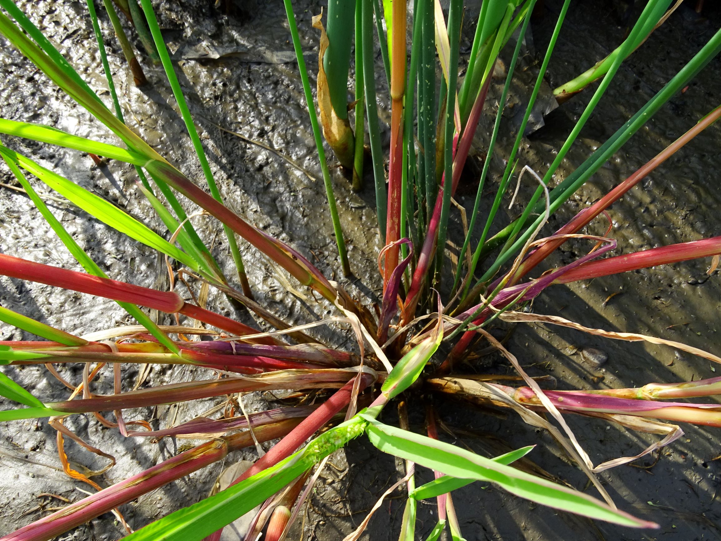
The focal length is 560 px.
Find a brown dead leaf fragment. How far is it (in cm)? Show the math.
Location: (327, 112)
Opposite edges: (313, 18), (344, 166)
Size in pixels = √((344 - 313)² + (166 - 18)²) = 151 px
True size ≈ 6.5 cm
Distance from the camera = focal length · true size / size in pixels = 560 · 6.5 / 151 = 24.1 cm
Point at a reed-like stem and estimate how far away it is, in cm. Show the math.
Location: (204, 389)
Opposite edges: (49, 406), (352, 374)
Size in pixels = √((352 - 49)² + (406 - 374)²) = 305 px
True size ≈ 9.4 cm
Distance from the camera = focal length · true size / size in pixels = 560 · 9.4 / 305 = 17.3 cm
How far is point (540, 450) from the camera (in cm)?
22.4
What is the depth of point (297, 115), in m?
0.30
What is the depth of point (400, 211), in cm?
20.2
